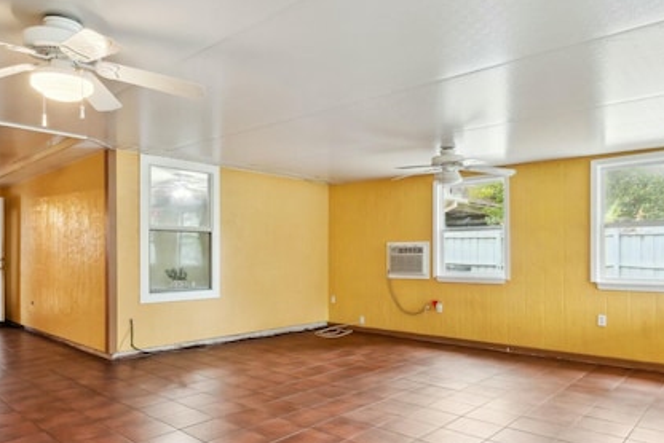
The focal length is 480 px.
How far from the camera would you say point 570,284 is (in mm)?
5606

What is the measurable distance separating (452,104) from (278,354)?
338cm

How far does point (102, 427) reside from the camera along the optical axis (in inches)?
121

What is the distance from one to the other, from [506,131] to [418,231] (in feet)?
8.14

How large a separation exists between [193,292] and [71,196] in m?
2.03

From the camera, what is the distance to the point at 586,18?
2.52 meters

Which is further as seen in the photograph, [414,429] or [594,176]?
[594,176]

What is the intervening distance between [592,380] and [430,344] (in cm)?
209

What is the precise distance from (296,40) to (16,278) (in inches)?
276

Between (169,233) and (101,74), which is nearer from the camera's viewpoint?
(101,74)

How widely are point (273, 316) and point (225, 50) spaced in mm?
4715

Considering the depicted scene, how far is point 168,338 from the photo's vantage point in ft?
18.2

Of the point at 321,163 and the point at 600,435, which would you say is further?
the point at 321,163

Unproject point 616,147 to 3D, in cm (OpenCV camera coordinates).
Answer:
(291, -74, 519)

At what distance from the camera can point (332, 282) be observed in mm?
7748

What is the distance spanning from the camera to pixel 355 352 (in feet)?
18.8

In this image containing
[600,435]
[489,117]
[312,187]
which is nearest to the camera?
[600,435]

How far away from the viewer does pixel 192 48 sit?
8.96 feet

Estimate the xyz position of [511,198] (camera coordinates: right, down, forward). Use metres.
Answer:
(2.20, -0.26, 6.09)

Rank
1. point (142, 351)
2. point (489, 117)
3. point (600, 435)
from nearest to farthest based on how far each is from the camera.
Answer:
1. point (600, 435)
2. point (489, 117)
3. point (142, 351)

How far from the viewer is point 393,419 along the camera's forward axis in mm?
3402

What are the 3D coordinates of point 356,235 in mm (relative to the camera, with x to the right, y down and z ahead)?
(369, 236, 7539)

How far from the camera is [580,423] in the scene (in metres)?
3.43
